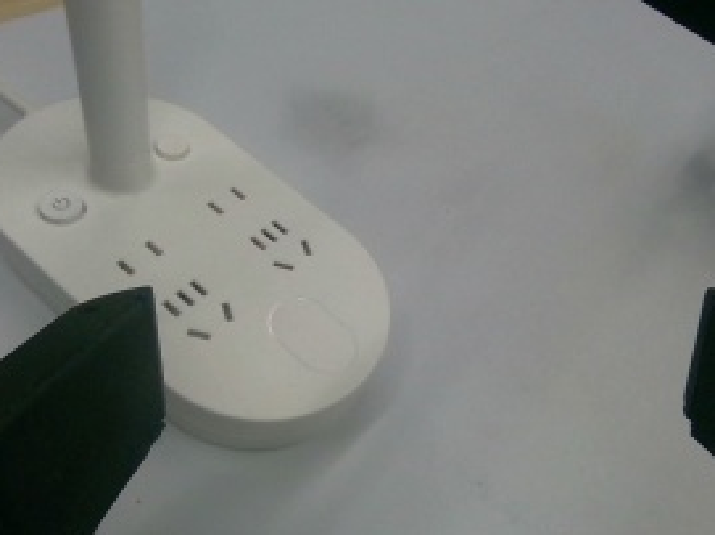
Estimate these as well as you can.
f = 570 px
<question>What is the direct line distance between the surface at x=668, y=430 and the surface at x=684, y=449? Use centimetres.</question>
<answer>Approximately 1.0 cm</answer>
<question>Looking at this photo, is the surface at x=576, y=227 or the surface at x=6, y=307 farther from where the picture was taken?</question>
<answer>The surface at x=576, y=227</answer>
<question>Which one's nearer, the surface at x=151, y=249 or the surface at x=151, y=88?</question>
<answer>The surface at x=151, y=249</answer>
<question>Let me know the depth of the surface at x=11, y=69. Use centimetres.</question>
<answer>Approximately 29.4 cm</answer>
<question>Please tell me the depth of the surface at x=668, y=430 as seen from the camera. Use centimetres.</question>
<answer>Approximately 26.5 cm</answer>
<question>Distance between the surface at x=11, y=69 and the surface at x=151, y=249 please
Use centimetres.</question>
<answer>Approximately 15.5 cm</answer>
